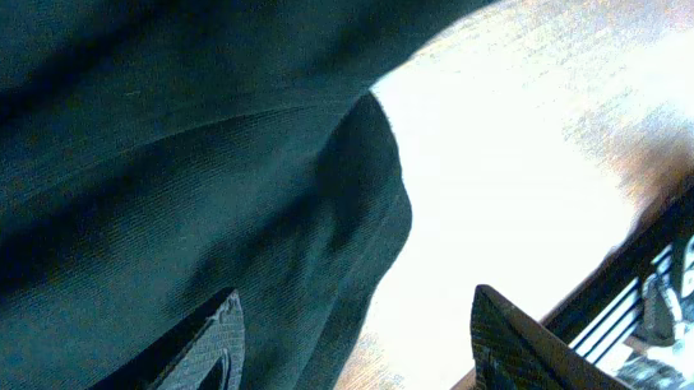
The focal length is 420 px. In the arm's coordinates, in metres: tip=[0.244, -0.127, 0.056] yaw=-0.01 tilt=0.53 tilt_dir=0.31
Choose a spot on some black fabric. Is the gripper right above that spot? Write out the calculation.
Black fabric: pixel (175, 168)
Where the gripper would land: (265, 202)
Gap right in the picture ≈ -0.029 m
Gap up in the picture ≈ 0.020 m
Picture right, in the arm's axes = (cos(yaw), sin(yaw)) = (cos(-0.01), sin(-0.01)) = (1.000, -0.010)
Picture up, in the arm's axes = (-sin(yaw), cos(yaw)) = (0.010, 1.000)
Move = gap right × picture right + gap up × picture up = -0.029 × (1.000, -0.010) + 0.020 × (0.010, 1.000) = (-0.029, 0.020) m
New position = tip + move = (0.244, -0.127) + (-0.029, 0.020) = (0.215, -0.107) m
Distance to move = √((-0.029)² + 0.020²) = 0.035 m
Lined up (within 0.02 m)? 0.035 ≥ 0.02, so no
